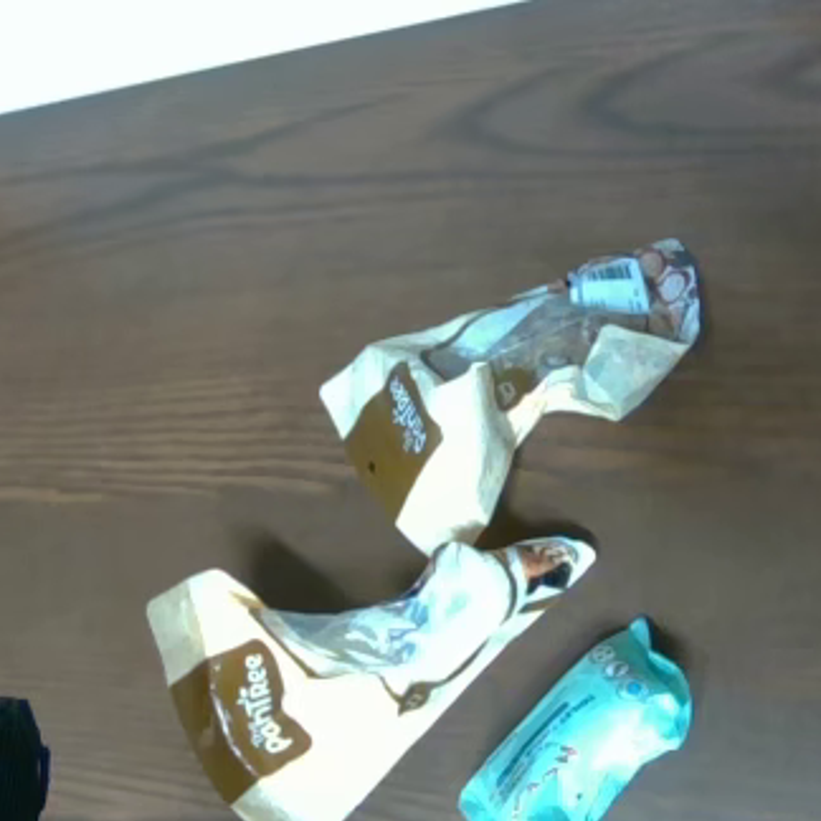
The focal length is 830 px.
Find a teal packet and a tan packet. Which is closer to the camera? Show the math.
Teal packet: at (609, 720), depth ≈ 35.3 cm
Tan packet: at (439, 401), depth ≈ 41.9 cm
Depths: 35.3 < 41.9
Closer: teal packet
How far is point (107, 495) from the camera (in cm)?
53.4
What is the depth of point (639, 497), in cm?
43.1
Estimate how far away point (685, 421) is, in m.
0.44
